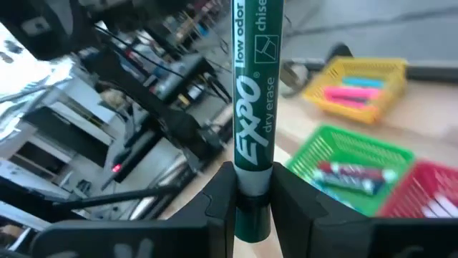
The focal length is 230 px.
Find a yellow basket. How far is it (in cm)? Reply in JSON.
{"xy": [385, 70], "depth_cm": 39.3}
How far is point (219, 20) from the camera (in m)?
5.165
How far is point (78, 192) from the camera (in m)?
3.210
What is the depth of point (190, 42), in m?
4.970
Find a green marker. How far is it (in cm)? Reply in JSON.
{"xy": [256, 13], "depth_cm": 6.9}
